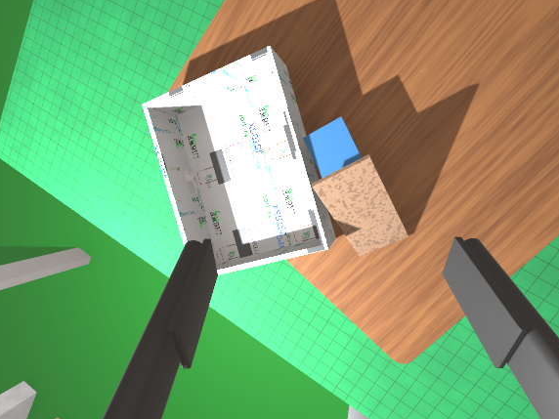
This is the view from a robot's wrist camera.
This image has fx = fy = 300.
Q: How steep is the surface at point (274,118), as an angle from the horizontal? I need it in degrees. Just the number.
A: 0
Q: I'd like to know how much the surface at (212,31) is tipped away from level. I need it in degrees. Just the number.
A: 1
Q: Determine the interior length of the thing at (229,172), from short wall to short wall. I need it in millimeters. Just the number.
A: 196
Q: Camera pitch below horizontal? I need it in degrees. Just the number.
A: 71
